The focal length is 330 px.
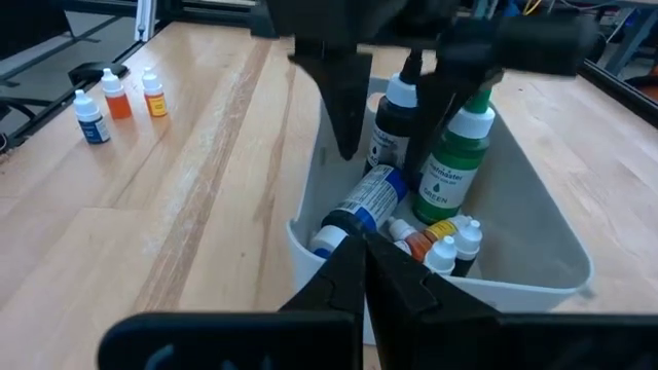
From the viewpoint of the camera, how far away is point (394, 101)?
24.0 cm

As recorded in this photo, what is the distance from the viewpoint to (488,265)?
0.23m

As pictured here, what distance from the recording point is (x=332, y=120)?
22.0 centimetres

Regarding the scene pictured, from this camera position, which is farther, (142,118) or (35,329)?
(142,118)

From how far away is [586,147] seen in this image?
392 mm

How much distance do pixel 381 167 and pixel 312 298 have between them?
205 millimetres

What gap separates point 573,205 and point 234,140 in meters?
0.33

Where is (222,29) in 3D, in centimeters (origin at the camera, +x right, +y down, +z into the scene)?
(-19.3, -27.9, 58.8)

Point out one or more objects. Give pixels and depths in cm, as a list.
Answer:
- green bottle (451, 154): 21.8 cm

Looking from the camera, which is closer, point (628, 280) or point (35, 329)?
point (35, 329)

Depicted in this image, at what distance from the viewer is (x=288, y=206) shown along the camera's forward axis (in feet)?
0.90

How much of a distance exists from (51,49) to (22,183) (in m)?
2.93

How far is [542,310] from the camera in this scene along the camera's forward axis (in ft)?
0.48

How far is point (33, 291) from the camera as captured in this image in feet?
0.65

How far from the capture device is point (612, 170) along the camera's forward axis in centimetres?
36.0

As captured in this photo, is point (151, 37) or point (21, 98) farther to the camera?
point (21, 98)

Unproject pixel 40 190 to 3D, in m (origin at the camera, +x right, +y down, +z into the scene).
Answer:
(-0.229, 0.004, 0.261)

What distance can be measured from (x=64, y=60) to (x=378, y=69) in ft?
8.95
